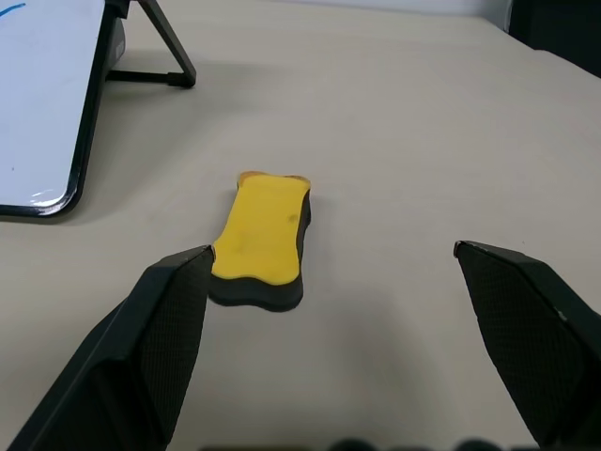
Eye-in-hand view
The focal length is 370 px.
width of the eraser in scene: 3.7 centimetres.
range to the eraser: 16.1 centimetres.
